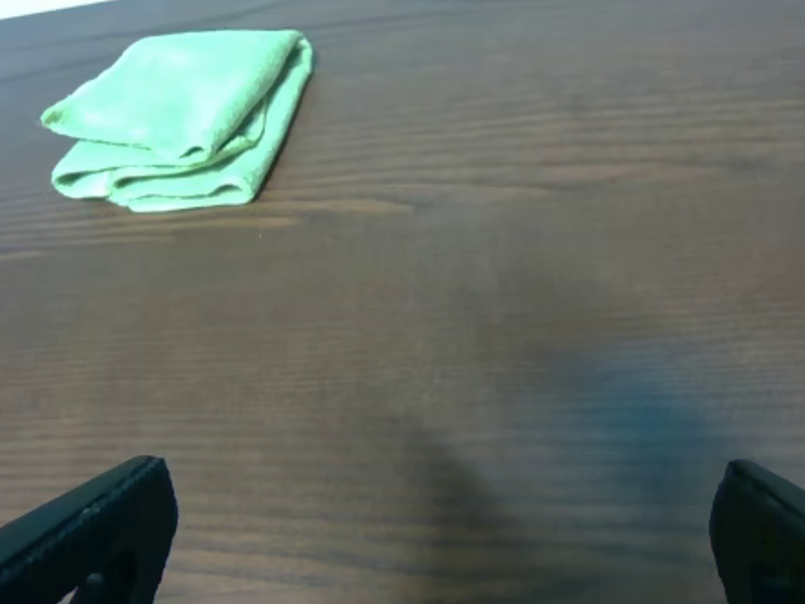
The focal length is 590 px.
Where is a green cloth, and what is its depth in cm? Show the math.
Pixel: (176, 120)
Opposite edges: (56, 132), (294, 112)
Span in the image = √((294 − 56)² + (132 − 112)²) = 239 px
True span ≈ 14.7 cm
Depth = focal length × true span / span in the image = 590 × 14.7 / 239 = 36.3 cm
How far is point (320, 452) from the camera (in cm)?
23.2
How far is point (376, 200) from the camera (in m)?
0.320
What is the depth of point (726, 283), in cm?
25.1
